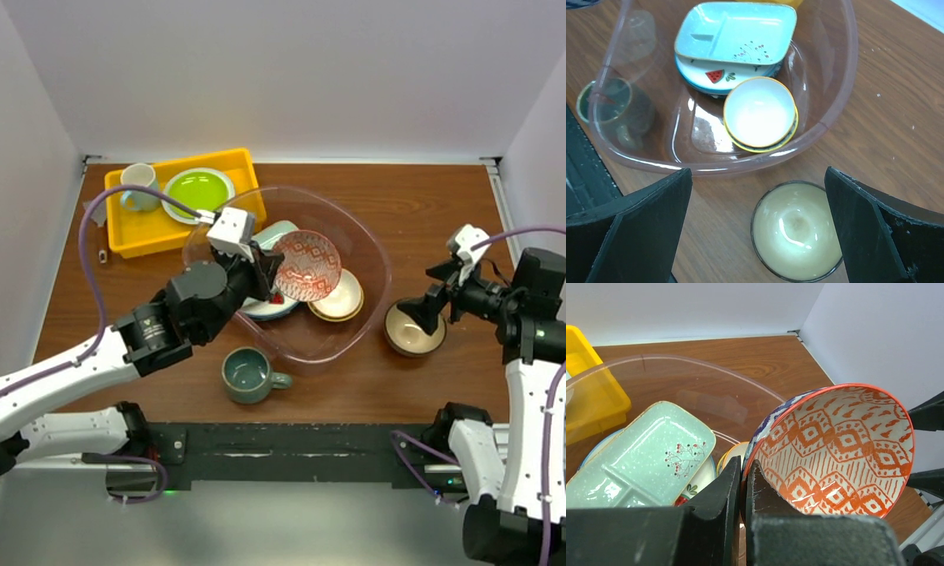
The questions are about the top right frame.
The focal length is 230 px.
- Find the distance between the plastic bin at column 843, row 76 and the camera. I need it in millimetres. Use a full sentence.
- The plastic bin at column 843, row 76 appears at a camera distance of 277 mm.
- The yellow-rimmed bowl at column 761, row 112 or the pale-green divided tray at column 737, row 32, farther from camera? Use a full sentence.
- Of the yellow-rimmed bowl at column 761, row 112 and the pale-green divided tray at column 737, row 32, the camera is farther from the pale-green divided tray.
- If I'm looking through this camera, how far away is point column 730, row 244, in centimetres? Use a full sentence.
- From the lens, point column 730, row 244 is about 36.5 cm away.
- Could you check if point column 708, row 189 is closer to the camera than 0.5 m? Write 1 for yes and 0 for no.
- 1
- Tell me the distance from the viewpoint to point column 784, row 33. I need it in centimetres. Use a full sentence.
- Along the camera's viewing axis, point column 784, row 33 is 40.0 cm out.
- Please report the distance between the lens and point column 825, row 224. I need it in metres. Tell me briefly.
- Point column 825, row 224 sits 0.323 m from the camera.
